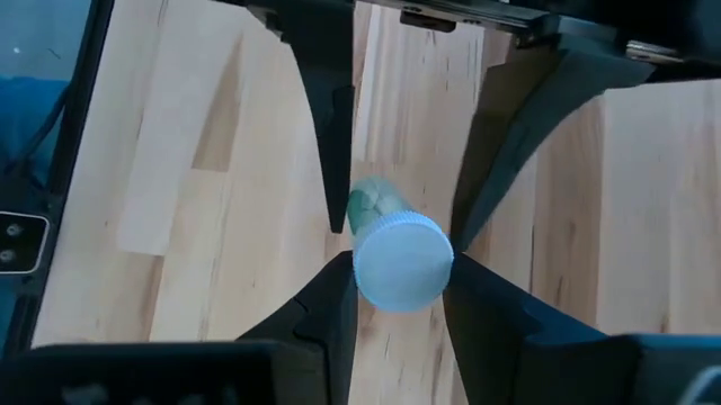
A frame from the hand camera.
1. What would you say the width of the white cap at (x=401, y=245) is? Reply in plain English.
The white cap at (x=401, y=245) has a width of 2.5 cm.
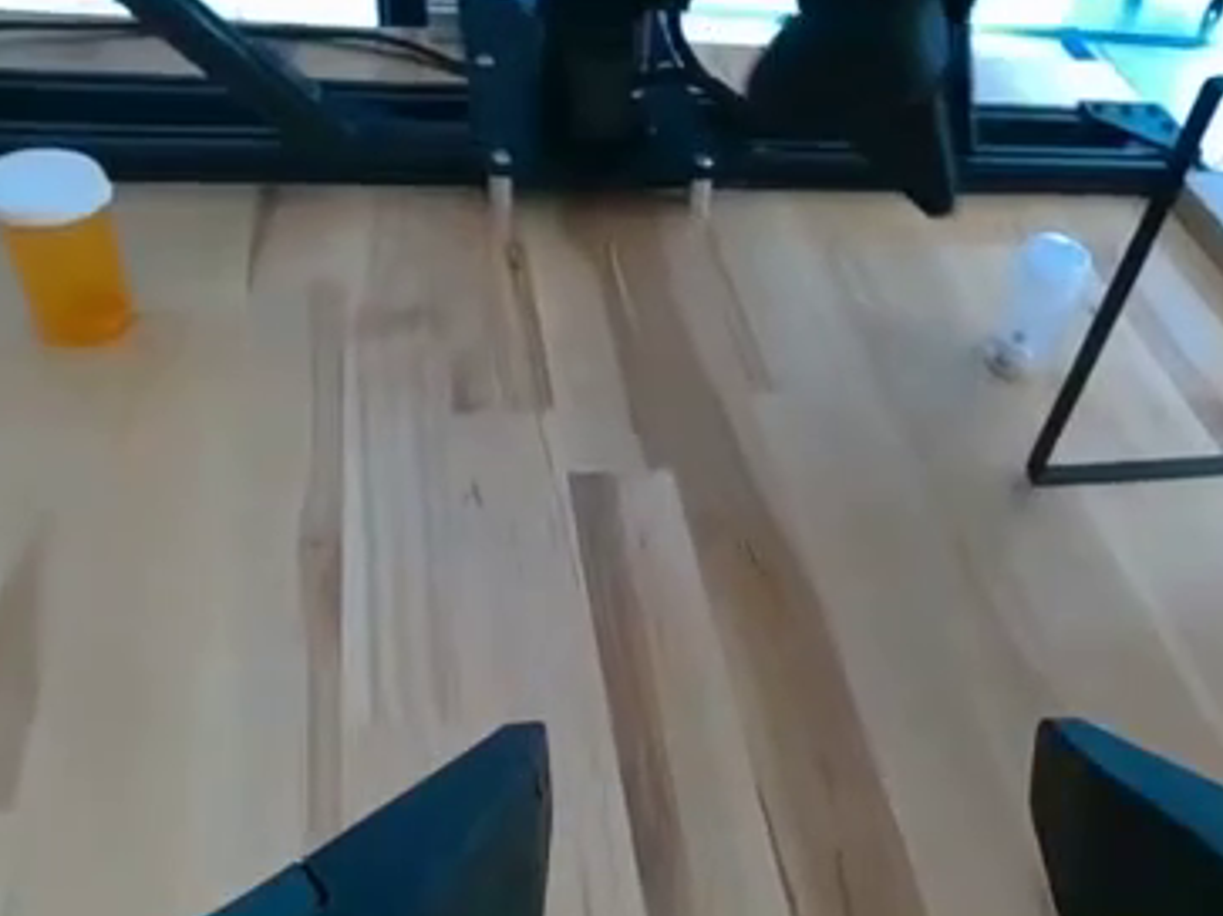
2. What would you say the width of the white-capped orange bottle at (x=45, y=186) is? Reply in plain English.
The white-capped orange bottle at (x=45, y=186) has a width of 3.9 cm.
